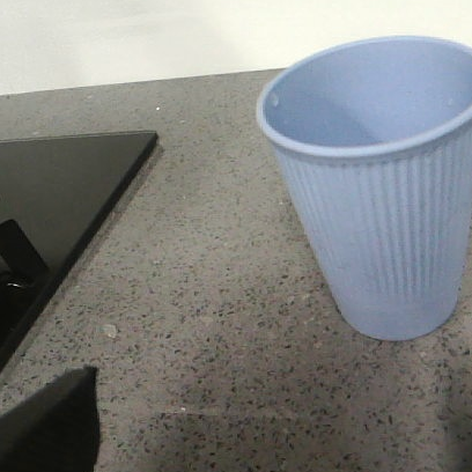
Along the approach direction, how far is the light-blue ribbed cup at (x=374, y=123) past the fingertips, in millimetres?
147 mm
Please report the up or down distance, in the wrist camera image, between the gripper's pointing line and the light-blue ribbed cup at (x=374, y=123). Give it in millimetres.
Up: 39 mm
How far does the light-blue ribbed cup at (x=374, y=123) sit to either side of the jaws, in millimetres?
Right: 26 mm
